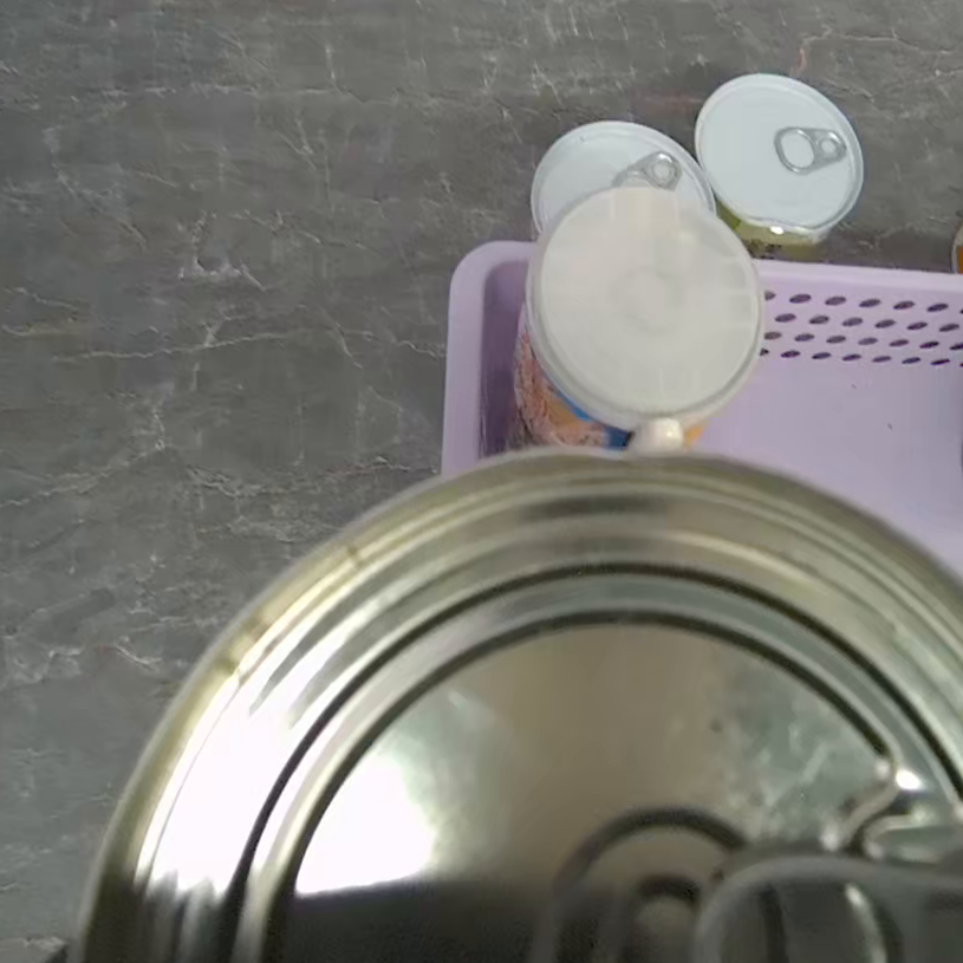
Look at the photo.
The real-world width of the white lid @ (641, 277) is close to 6 centimeters.
